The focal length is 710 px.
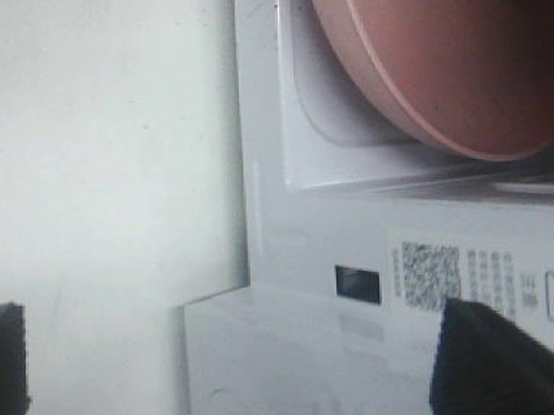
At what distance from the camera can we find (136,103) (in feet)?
0.961

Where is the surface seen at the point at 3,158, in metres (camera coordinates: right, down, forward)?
(-0.102, -0.018, 0.260)

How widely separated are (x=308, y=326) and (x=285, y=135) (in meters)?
0.077

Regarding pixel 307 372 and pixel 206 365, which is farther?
pixel 206 365

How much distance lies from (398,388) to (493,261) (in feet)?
0.159

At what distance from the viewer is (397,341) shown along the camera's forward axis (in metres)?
0.220

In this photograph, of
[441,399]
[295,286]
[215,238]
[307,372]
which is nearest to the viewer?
[441,399]

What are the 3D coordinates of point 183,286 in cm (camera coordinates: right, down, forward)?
(-4.1, 3.5, 31.2)

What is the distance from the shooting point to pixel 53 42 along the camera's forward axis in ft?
0.883

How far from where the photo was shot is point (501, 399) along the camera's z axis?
0.330 feet

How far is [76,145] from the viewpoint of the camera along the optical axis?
0.278 meters

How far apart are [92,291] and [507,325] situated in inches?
8.13

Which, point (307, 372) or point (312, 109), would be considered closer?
point (307, 372)

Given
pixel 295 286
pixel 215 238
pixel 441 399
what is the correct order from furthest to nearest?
pixel 215 238 > pixel 295 286 > pixel 441 399

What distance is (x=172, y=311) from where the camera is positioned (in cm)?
30.9

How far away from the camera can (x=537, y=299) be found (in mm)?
174

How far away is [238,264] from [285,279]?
5.1 cm

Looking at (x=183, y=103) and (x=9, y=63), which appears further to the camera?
(x=183, y=103)

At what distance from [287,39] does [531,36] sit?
0.138 metres

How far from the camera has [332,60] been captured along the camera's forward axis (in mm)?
296

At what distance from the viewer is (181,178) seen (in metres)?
0.308

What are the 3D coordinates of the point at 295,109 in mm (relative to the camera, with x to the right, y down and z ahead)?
(7, -39, 284)

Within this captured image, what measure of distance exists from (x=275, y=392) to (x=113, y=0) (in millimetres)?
165
